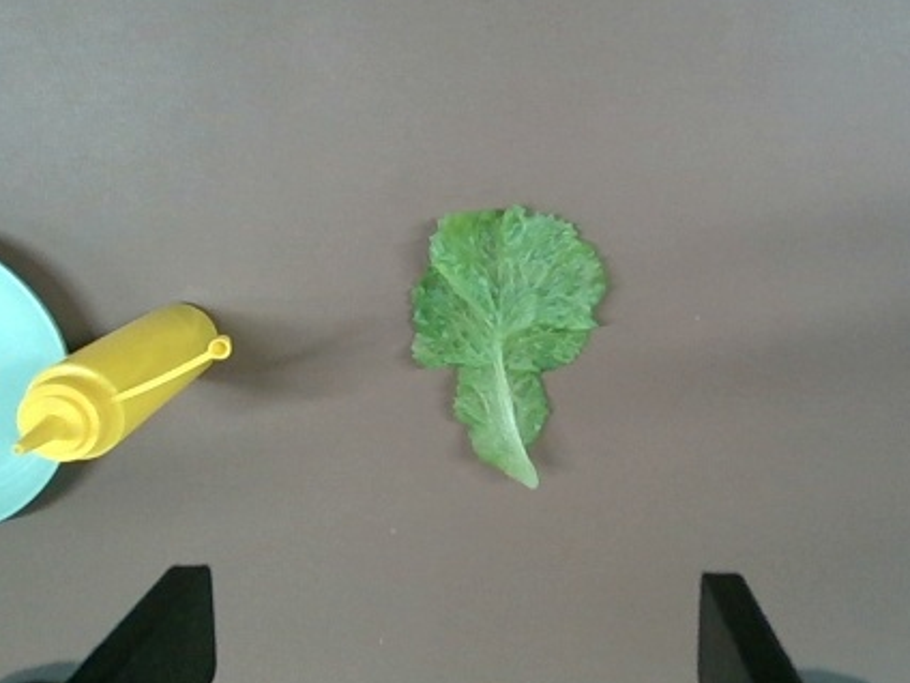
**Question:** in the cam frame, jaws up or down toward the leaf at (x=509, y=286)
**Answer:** Up.

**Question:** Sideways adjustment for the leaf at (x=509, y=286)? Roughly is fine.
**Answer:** Right by 0.01 m.

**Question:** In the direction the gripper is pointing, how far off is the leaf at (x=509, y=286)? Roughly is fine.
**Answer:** 0.34 m.

